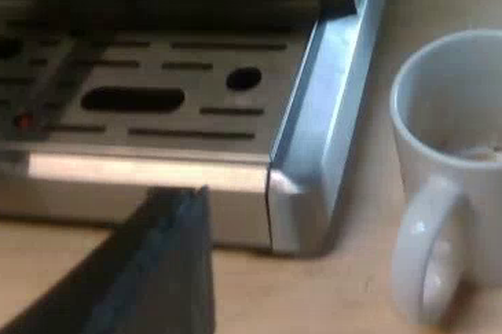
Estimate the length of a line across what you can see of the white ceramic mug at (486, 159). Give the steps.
Actual size: about 11.9 cm
Edges: (485, 30), (487, 285)
Apparent size = sqrt((487 - 485)^2 + (285 - 30)^2) = 255 px
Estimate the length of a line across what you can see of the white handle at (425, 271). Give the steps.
Actual size: about 6.1 cm
Edges: (414, 322), (447, 181)
Apparent size = sqrt((447 - 414)^2 + (322 - 181)^2) = 145 px
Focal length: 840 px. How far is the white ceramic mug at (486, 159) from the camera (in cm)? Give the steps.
Depth = focal length * actual size / apparent size = 840 * 11.9 / 255 = 39.2 cm
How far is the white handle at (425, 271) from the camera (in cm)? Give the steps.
Depth = focal length * actual size / apparent size = 840 * 6.1 / 145 = 35.3 cm
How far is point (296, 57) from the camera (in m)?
0.45
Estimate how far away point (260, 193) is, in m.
0.39
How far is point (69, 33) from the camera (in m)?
0.49
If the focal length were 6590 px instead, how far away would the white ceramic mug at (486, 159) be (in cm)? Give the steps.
Depth = focal length * actual size / apparent size = 6590 * 11.9 / 255 = 307.5 cm
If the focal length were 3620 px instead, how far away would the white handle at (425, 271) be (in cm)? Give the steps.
Depth = focal length * actual size / apparent size = 3620 * 6.1 / 145 = 152.3 cm
